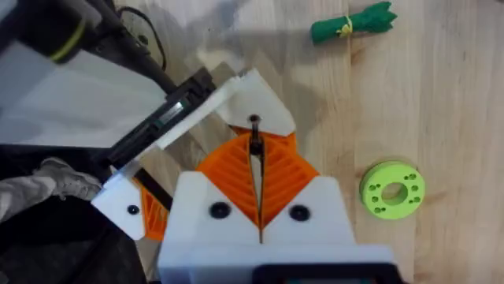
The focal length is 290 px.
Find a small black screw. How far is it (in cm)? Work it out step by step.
Position in the image: (219, 210)
Edge pixels: (209, 210), (230, 210)
Size in pixels = 230 - 209 = 21 px
Physical size ≈ 1.0 cm
Depth = focal length · physical size / size in pixels = 290 · 1.0 / 21 = 13.8 cm
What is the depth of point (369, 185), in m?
0.410
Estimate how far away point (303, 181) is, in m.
0.162
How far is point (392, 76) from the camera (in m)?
0.382
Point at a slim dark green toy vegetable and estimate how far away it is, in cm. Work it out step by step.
Position in the image: (372, 20)
Edge pixels: (311, 38), (393, 13)
Size in pixels = √((393 - 311)² + (38 - 13)²) = 86 px
Physical size ≈ 9.9 cm
Depth = focal length · physical size / size in pixels = 290 · 9.9 / 86 = 33.4 cm
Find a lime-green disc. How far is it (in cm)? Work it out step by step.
Position in the image: (392, 172)
Edge pixels: (360, 190), (424, 190)
Size in pixels = 424 - 360 = 64 px
Physical size ≈ 9.1 cm
Depth = focal length · physical size / size in pixels = 290 · 9.1 / 64 = 41.2 cm
